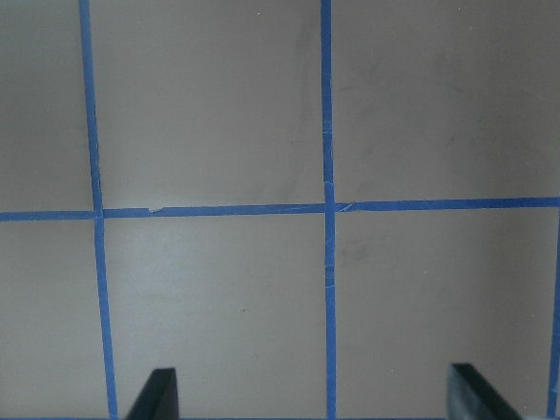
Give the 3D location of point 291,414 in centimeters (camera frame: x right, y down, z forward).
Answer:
(1.3, 22.6, 48.7)

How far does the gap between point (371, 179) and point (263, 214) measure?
116mm

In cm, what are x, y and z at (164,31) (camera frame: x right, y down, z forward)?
(-11.6, -17.9, 44.6)

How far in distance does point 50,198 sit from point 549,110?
51.8cm

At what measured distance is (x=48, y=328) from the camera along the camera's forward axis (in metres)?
0.489

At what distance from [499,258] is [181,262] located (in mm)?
331

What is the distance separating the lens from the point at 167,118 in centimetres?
45.6

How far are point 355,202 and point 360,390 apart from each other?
0.674 feet

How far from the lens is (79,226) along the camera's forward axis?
474mm

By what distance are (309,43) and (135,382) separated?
1.335 feet

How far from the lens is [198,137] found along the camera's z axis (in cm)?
45.7

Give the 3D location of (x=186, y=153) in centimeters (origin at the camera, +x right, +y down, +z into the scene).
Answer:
(-9.7, -5.9, 45.9)

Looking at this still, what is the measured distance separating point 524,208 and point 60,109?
0.487 metres

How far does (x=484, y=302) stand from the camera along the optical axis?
18.23 inches

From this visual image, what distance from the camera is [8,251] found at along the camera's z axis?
481 millimetres

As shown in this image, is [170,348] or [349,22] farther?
[170,348]

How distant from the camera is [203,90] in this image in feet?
1.481

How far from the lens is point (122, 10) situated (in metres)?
0.446

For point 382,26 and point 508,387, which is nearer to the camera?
point 382,26

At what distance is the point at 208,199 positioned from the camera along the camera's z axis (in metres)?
0.464
